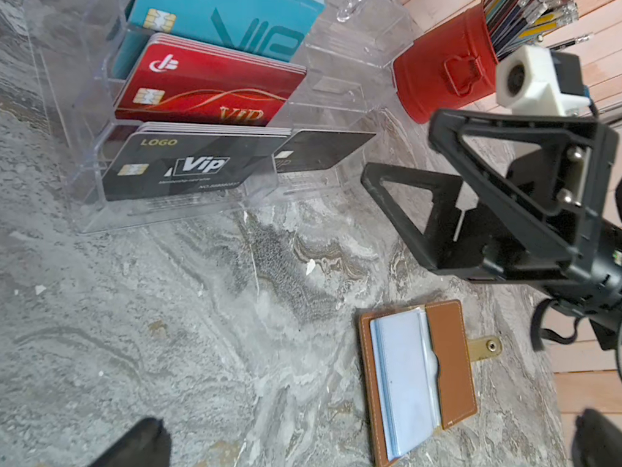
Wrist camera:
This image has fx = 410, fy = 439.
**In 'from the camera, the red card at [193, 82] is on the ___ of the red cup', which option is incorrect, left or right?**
right

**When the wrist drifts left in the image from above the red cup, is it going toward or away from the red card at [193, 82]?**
toward

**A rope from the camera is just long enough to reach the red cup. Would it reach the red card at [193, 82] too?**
yes

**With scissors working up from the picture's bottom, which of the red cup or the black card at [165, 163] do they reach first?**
the black card

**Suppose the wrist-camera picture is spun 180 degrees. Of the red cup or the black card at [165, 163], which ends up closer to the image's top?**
the black card

